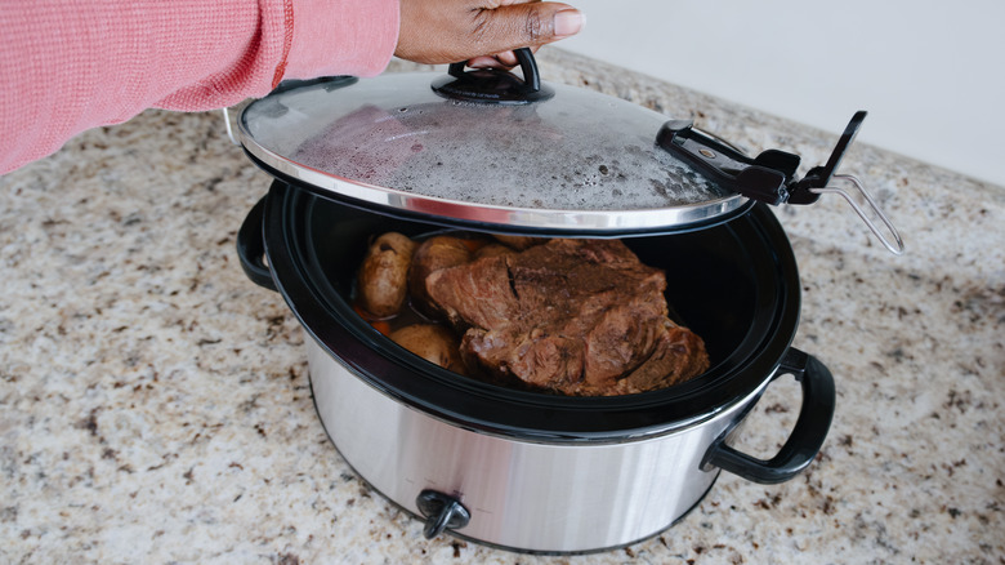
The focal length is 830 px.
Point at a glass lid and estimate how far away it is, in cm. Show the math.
Location: (486, 155)
Edge pixels: (242, 120), (749, 201)
Apparent span = sqrt((749 - 242)**2 + (201 - 120)**2) = 513 px
Real span ~ 30.3 cm
Depth = focal length * real span / apparent span = 830 * 30.3 / 513 = 49.0 cm
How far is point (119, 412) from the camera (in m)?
0.639
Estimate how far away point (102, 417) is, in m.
0.634
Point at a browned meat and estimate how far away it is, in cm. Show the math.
Location: (570, 319)
Edge pixels: (425, 285), (704, 347)
Apparent span = sqrt((704 - 425)**2 + (347 - 285)**2) = 286 px
Real span ~ 20.5 cm
Depth = focal length * real span / apparent span = 830 * 20.5 / 286 = 59.5 cm
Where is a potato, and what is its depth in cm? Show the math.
Location: (385, 275)
Edge pixels: (375, 315), (396, 232)
Apparent span = sqrt((396 - 375)**2 + (315 - 232)**2) = 86 px
Real span ~ 6.7 cm
Depth = focal length * real span / apparent span = 830 * 6.7 / 86 = 64.7 cm
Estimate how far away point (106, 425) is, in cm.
62.9
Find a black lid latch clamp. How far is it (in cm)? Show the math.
Location: (775, 173)
Edge pixels: (656, 137), (896, 230)
Apparent span = sqrt((896 - 656)**2 + (230 - 137)**2) = 257 px
Real span ~ 15.2 cm
Depth = focal length * real span / apparent span = 830 * 15.2 / 257 = 49.1 cm
